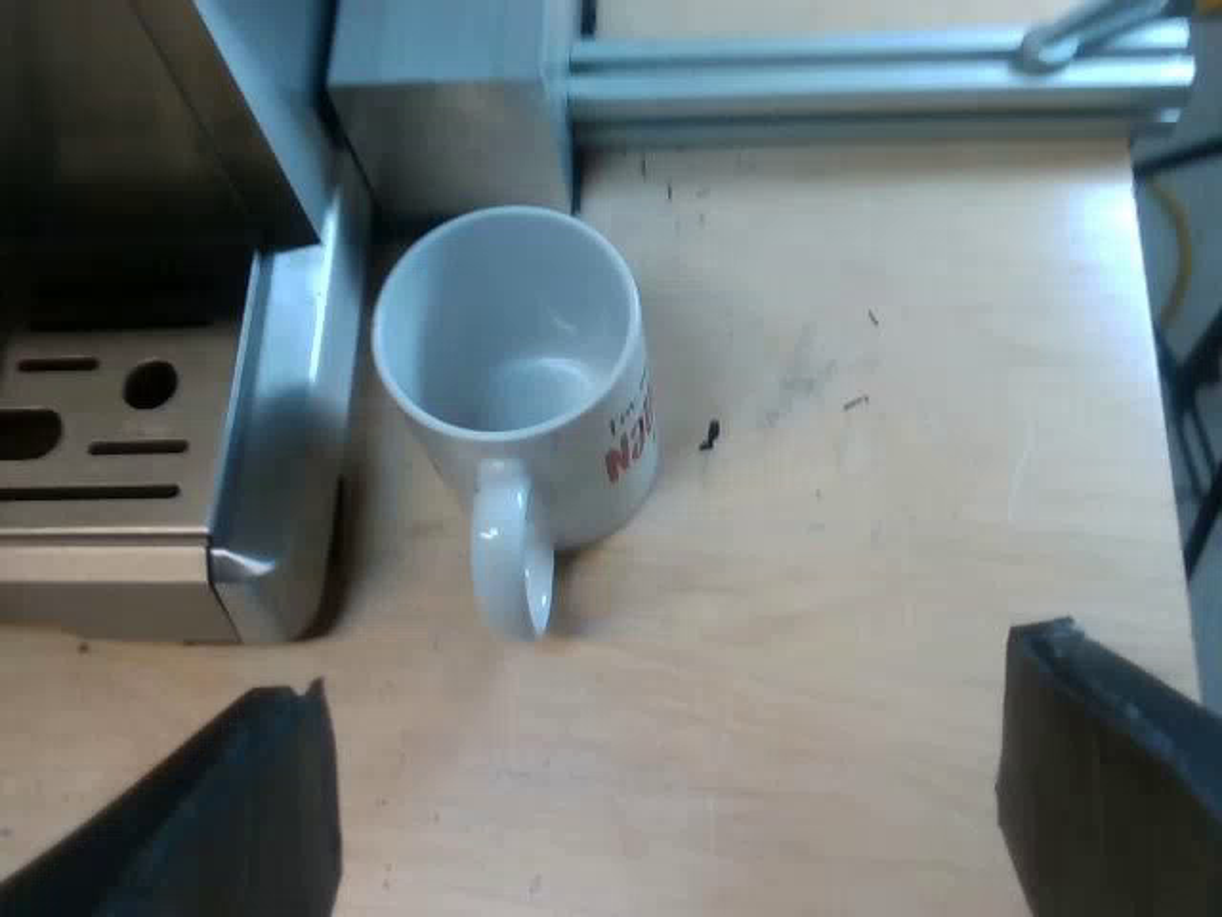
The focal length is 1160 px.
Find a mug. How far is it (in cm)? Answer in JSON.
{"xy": [516, 363], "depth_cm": 42.9}
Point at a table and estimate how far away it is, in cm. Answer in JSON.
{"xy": [879, 574], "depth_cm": 40.8}
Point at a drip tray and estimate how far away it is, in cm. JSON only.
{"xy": [277, 478], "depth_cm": 38.2}
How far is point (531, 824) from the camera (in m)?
0.38
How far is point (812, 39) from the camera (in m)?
0.46
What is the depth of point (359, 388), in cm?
45.5
